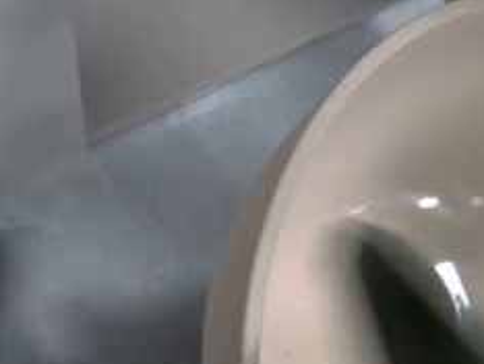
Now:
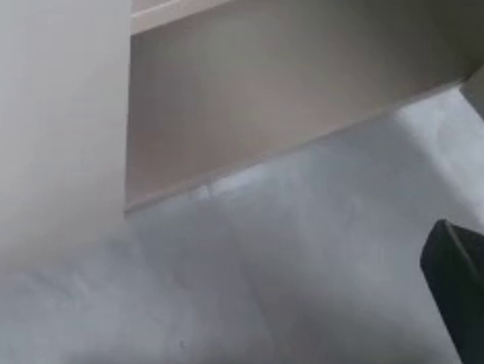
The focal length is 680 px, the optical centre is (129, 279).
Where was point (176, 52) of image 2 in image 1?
out of view
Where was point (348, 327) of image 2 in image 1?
hidden
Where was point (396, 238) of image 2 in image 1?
hidden
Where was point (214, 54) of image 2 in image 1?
out of view
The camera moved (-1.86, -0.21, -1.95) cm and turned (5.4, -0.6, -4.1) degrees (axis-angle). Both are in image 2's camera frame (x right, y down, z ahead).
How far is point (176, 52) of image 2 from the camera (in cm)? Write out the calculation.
In image 1: out of view, so can't triangulate
Depth ≈ 63.9 cm
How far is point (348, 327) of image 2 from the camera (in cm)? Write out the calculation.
In image 1: hidden, so can't triangulate
Depth ≈ 72.8 cm
